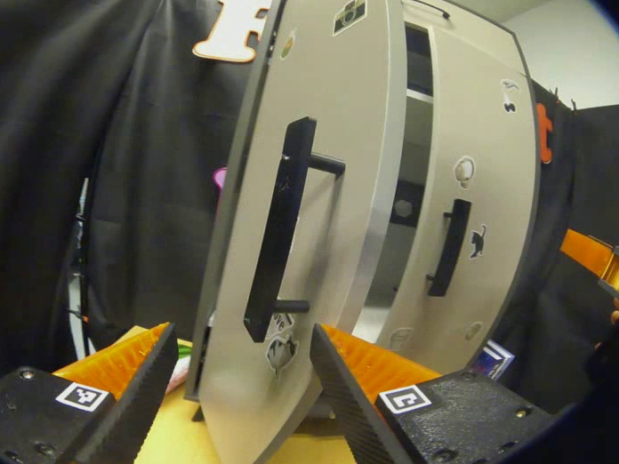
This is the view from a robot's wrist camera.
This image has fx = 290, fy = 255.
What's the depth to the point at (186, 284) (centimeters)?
68.8 cm.

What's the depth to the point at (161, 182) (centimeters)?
63.0 cm.

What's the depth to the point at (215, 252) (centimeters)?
35.7 cm.

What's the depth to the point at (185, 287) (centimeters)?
68.9 cm.

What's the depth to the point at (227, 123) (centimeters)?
63.3 cm.

